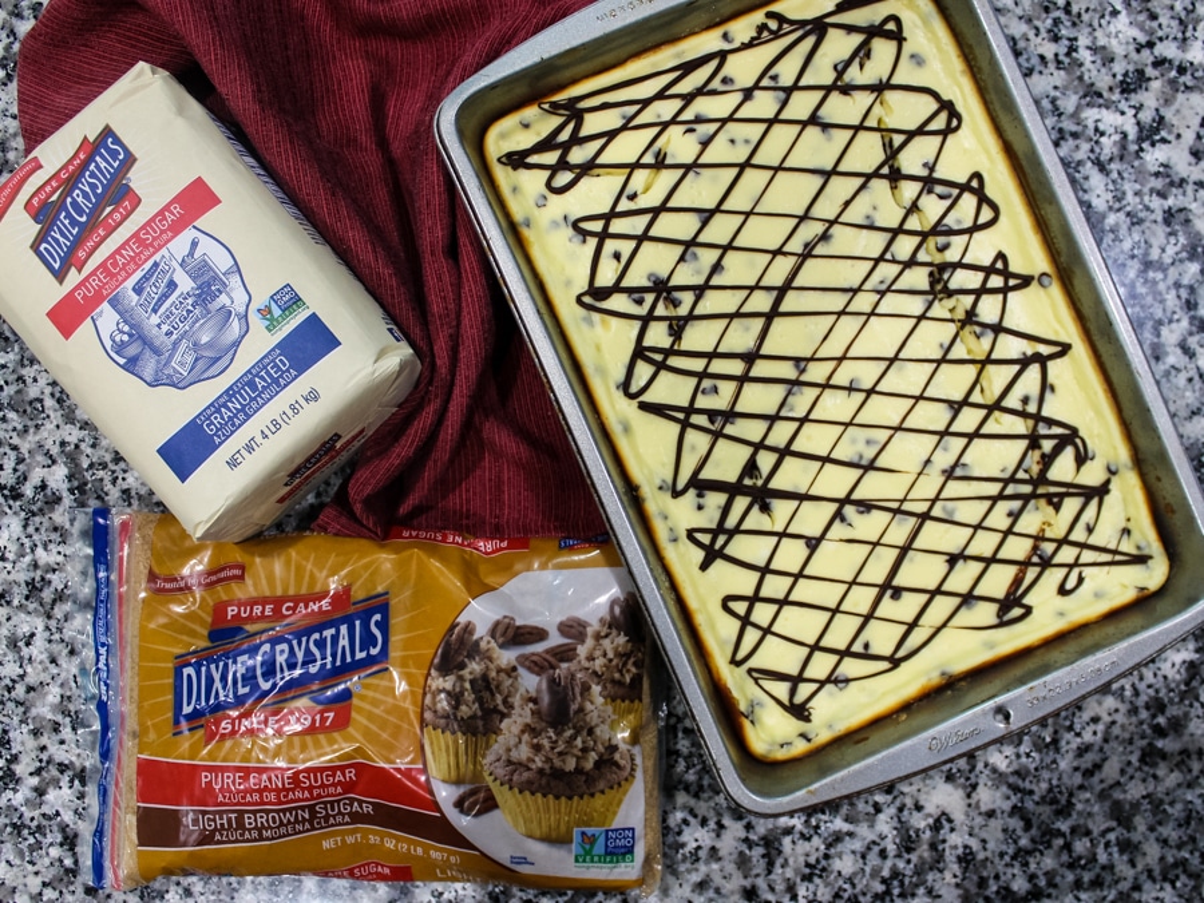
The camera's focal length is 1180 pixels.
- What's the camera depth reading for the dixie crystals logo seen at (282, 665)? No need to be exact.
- around 520 millimeters
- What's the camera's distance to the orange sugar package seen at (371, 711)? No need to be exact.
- around 516 millimeters
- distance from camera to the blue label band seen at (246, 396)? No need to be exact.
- around 469 millimeters
